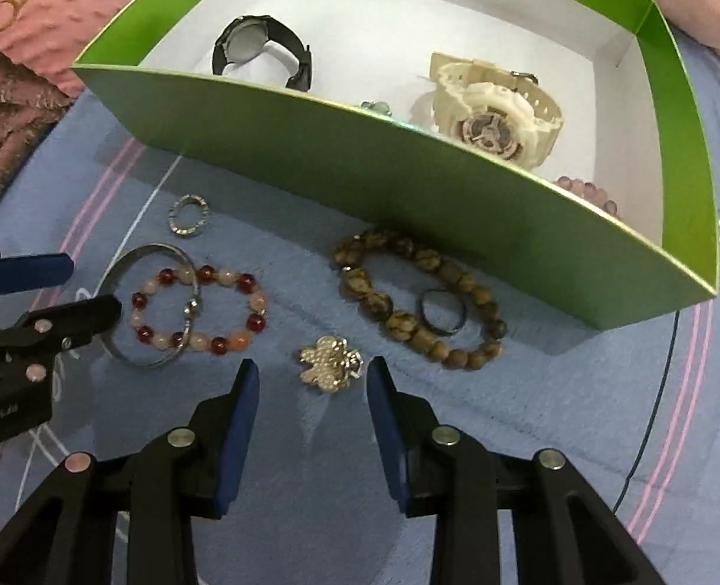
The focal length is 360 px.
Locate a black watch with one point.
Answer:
(257, 46)

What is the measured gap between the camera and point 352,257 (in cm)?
14.7

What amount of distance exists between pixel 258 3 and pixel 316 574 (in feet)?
1.15

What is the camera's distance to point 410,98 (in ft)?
0.56

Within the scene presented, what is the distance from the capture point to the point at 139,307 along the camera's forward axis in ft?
0.49

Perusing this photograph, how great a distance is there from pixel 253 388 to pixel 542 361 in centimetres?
11.8

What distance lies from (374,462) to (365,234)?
0.307 ft

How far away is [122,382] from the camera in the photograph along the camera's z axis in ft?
0.47

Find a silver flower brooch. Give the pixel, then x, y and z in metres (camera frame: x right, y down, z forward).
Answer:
(330,364), at (-0.011, 0.028, 0.138)

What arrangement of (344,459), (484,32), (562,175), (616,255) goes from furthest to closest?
(484,32) > (562,175) > (344,459) > (616,255)

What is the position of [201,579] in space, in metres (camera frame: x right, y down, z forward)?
(-0.069, 0.139, 0.120)

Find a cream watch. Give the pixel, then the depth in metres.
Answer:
(492, 117), 0.129 metres

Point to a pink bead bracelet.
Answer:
[584, 188]

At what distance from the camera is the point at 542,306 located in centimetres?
14.8

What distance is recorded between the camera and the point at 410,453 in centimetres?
7.6

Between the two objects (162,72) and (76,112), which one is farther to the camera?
(76,112)

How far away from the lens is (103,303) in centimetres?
13.0

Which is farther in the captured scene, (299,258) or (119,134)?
(119,134)

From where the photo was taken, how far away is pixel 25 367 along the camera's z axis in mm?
72

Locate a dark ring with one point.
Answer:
(445, 332)

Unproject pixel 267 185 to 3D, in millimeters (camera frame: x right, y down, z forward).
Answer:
(-44, -51, 163)

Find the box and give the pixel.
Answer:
[380, 170]

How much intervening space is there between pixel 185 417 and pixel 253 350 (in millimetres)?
45
